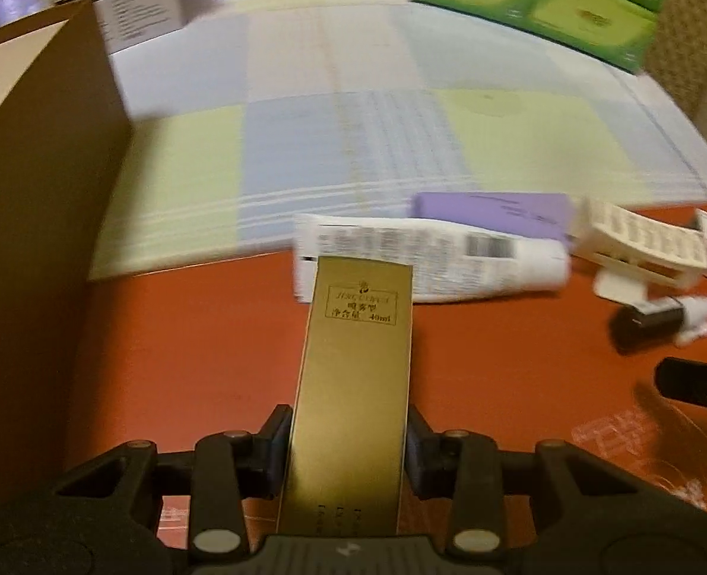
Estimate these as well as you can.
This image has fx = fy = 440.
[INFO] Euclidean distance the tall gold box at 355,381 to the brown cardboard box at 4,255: 15.4 cm
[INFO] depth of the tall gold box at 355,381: 12.7 cm
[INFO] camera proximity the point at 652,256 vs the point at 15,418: the point at 15,418
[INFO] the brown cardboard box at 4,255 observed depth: 14.3 cm
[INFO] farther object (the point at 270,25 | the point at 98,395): the point at 270,25
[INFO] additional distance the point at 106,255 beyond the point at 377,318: 9.8 cm
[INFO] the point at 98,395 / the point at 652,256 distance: 29.8 cm
